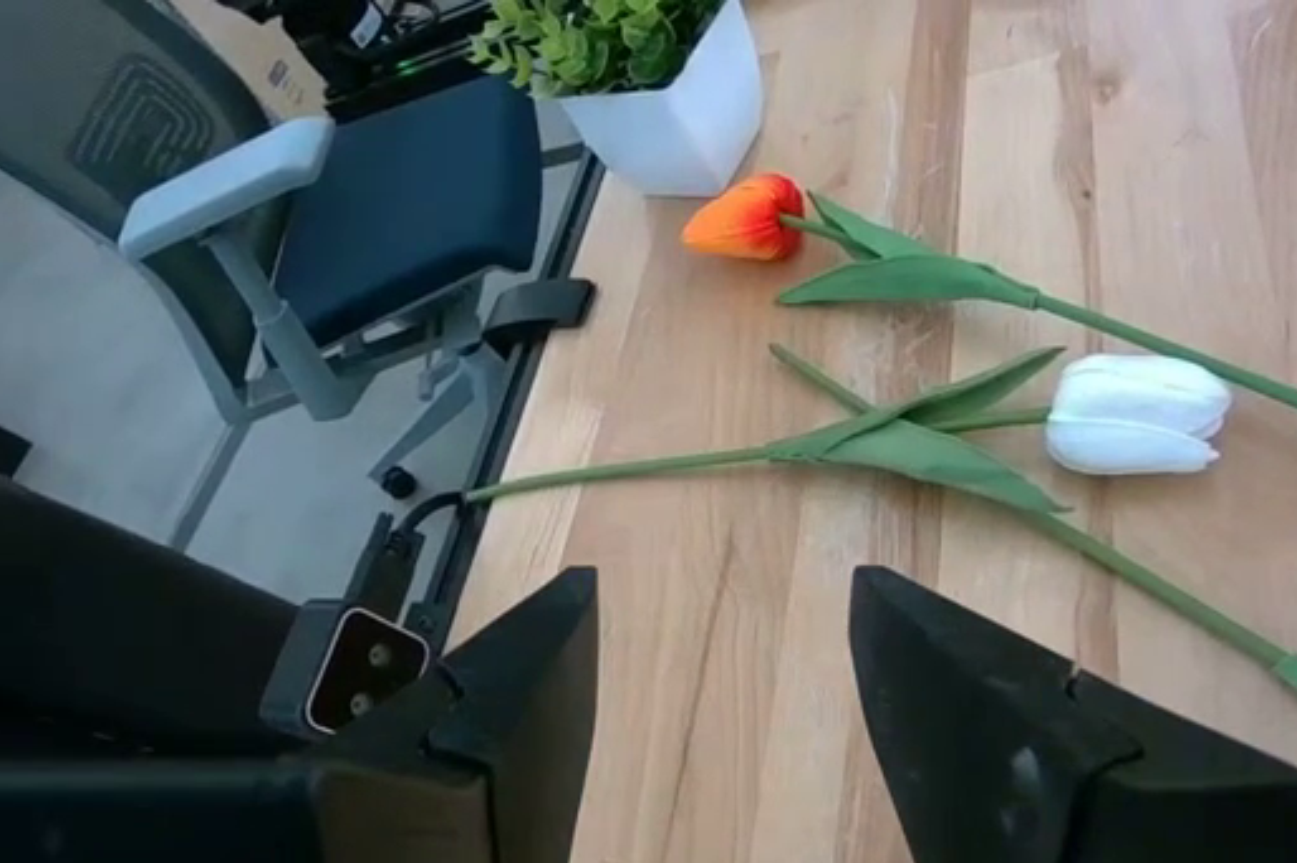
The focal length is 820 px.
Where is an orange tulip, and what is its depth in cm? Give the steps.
Position in the image: (740, 215)
Opposite edges: (740, 259), (749, 178)
Size in pixels = √((749 − 740)² + (259 − 178)²) = 81 px
Physical size ≈ 3.3 cm
Distance = focal length × physical size ÷ size in pixels = 820 × 3.3 ÷ 81 = 33.4 cm
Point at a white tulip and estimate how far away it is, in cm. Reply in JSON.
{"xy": [1131, 412], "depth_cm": 22.5}
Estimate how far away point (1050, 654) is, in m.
0.077
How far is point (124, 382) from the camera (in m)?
2.438
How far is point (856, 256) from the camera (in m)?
0.318
